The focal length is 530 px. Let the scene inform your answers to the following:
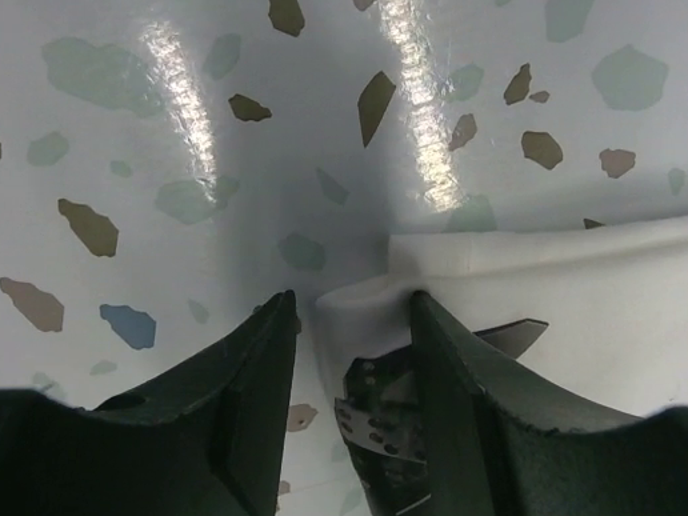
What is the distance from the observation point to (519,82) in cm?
13.0

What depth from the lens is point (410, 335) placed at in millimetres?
153

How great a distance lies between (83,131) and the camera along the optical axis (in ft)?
0.421

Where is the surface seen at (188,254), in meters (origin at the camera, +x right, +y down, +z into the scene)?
(-0.043, -0.001, 0.146)

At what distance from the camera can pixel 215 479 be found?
68 mm

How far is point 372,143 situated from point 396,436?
86 mm

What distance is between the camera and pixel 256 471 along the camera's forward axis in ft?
0.301

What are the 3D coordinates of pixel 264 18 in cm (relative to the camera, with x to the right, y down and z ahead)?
(-1.8, -5.5, 11.9)

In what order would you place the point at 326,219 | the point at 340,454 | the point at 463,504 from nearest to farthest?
the point at 463,504 < the point at 326,219 < the point at 340,454

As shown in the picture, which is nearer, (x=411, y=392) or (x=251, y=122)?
(x=251, y=122)

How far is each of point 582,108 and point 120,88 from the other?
11.6 centimetres

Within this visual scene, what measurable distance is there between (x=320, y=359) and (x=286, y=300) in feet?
0.118

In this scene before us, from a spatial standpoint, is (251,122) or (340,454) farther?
(340,454)

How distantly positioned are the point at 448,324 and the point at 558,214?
57 mm

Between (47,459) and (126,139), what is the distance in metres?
0.108

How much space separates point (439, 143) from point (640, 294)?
0.238ft

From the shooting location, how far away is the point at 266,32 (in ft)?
0.397

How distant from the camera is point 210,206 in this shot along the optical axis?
0.140m

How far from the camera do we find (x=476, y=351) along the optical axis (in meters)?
0.099

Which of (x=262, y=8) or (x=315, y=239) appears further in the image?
(x=315, y=239)

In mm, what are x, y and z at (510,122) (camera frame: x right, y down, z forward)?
(43, -36, 135)

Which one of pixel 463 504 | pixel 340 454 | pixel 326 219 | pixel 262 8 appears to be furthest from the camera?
pixel 340 454

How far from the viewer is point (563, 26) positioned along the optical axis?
0.125m
